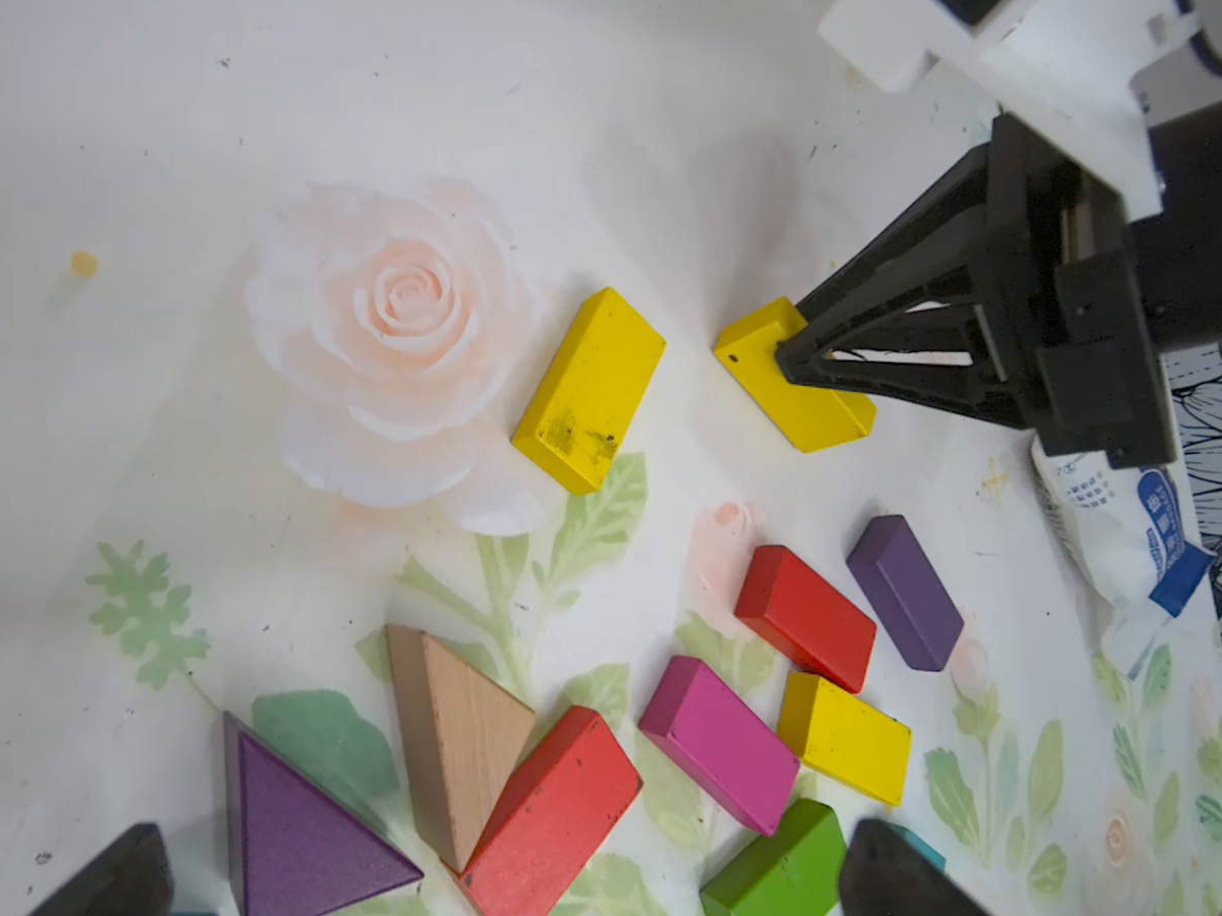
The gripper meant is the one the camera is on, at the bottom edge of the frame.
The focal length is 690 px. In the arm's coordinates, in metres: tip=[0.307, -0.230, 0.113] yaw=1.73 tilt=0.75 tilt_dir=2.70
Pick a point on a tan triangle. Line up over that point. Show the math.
Tan triangle: pixel (459, 731)
Going straight down, the gripper lands at: (334, 718)
Error right in the picture: about 0.025 m
Error up in the picture: about 0.000 m
Picture right, in the arm's axes = (cos(yaw), sin(yaw)) = (cos(1.73), sin(1.73)) = (-0.159, 0.987)
Picture up, in the arm's axes = (-sin(yaw), cos(yaw)) = (-0.987, -0.159)
Move = error right * picture right + error up * picture up = 0.025 * (-0.159, 0.987) + 0.000 * (-0.987, -0.159) = (-0.004, 0.025) m
New position = tip + move = (0.307, -0.230) + (-0.004, 0.025) = (0.303, -0.205) m
Length of the move = sqrt((-0.004)^2 + 0.025^2) = 0.025 m
Lined up before moving (within 0.02 m)? 0.025 >= 0.02, so no
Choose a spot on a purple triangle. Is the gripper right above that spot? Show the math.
Purple triangle: pixel (298, 841)
Going straight down, the gripper lands at: (334, 718)
Error right in the picture: about -0.014 m
Error up in the picture: about -0.018 m
Picture right, in the arm's axes = (cos(yaw), sin(yaw)) = (cos(1.73), sin(1.73)) = (-0.159, 0.987)
Picture up, in the arm's axes = (-sin(yaw), cos(yaw)) = (-0.987, -0.159)
Move = error right * picture right + error up * picture up = -0.014 * (-0.159, 0.987) + (-0.018) * (-0.987, -0.159) = (0.020, -0.011) m
New position = tip + move = (0.307, -0.230) + (0.020, -0.011) = (0.327, -0.241) m
Length of the move = sqrt(0.020^2 + (-0.011)^2) = 0.023 m
Lined up (within 0.02 m)? 0.023 >= 0.02, so no
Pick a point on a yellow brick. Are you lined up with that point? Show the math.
Yellow brick: pixel (792, 394)
Going straight down, the gripper lands at: (334, 718)
Error right in the picture: about 0.179 m
Error up in the picture: about 0.103 m
Picture right, in the arm's axes = (cos(yaw), sin(yaw)) = (cos(1.73), sin(1.73)) = (-0.159, 0.987)
Picture up, in the arm's axes = (-sin(yaw), cos(yaw)) = (-0.987, -0.159)
Move = error right * picture right + error up * picture up = 0.179 * (-0.159, 0.987) + 0.103 * (-0.987, -0.159) = (-0.130, 0.160) m
New position = tip + move = (0.307, -0.230) + (-0.130, 0.160) = (0.177, -0.070) m
Length of the move = sqrt((-0.130)^2 + 0.160^2) = 0.206 m
Lined up (within 0.02 m)? 0.206 >= 0.02, so no
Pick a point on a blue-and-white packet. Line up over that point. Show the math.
Blue-and-white packet: pixel (1123, 542)
Going straight down, the gripper lands at: (334, 718)
Error right in the picture: about 0.406 m
Error up in the picture: about 0.050 m
Picture right, in the arm's axes = (cos(yaw), sin(yaw)) = (cos(1.73), sin(1.73)) = (-0.159, 0.987)
Picture up, in the arm's axes = (-sin(yaw), cos(yaw)) = (-0.987, -0.159)
Move = error right * picture right + error up * picture up = 0.406 * (-0.159, 0.987) + 0.050 * (-0.987, -0.159) = (-0.114, 0.393) m
New position = tip + move = (0.307, -0.230) + (-0.114, 0.393) = (0.193, 0.163) m
Length of the move = sqrt((-0.114)^2 + 0.393^2) = 0.409 m
Lined up before moving (within 0.02 m)? 0.409 >= 0.02, so no
